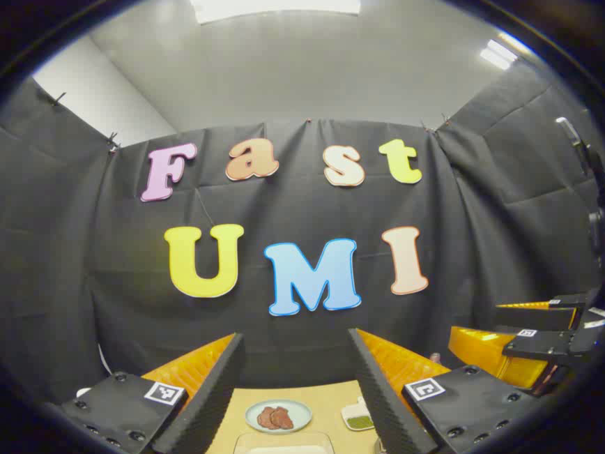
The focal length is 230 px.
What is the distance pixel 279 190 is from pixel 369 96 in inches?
94.22

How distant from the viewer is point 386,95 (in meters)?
2.250

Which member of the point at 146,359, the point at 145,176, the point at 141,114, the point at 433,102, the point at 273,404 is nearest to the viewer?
the point at 273,404

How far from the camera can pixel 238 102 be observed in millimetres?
2330

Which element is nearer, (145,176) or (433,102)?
(145,176)

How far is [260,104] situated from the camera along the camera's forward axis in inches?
94.77

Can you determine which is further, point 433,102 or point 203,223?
point 433,102

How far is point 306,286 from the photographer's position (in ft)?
2.749

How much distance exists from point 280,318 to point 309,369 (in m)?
0.289

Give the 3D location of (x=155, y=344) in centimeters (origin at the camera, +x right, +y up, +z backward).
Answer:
(-65.3, -58.8, -69.6)

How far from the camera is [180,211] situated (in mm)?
915

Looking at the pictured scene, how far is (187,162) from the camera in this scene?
983 millimetres

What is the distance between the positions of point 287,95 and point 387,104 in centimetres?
130.3

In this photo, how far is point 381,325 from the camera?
0.807m

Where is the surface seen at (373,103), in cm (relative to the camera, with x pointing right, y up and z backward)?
(93.5, 183.5, -239.1)

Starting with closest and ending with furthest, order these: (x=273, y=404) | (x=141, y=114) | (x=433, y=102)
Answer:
(x=273, y=404) < (x=141, y=114) < (x=433, y=102)

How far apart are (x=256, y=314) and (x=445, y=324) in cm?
83.3

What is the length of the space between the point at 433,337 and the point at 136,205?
162.3cm

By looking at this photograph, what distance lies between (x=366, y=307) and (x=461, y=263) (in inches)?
19.04

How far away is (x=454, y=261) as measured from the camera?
802 millimetres

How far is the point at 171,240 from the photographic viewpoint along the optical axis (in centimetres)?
85.9

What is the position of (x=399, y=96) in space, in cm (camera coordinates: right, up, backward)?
(128.3, 194.5, -223.8)

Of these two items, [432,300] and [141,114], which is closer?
[432,300]
